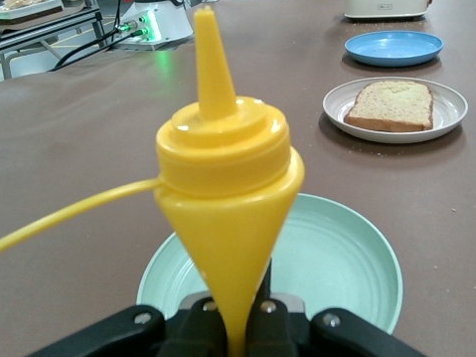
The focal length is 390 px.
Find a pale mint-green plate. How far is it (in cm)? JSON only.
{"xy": [332, 259], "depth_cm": 32.7}
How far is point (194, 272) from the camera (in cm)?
32.6
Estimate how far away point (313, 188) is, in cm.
43.1
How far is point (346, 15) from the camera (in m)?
1.137
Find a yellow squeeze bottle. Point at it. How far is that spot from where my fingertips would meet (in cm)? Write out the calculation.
Where the fingertips would meet: at (251, 279), depth: about 16.4 cm
Yellow squeeze bottle: at (231, 167), depth: about 9.0 cm
Ahead = object depth - fingertip depth = 9.0 - 16.4 = -7.4 cm
Right of the fingertips: about 0.0 cm
Down from the fingertips: about -5.3 cm
Straight-line distance = sqrt(ahead^2 + right^2 + down^2) = sqrt((-7.4)^2 + 0.0^2 + (-5.3)^2) = 9.1 cm
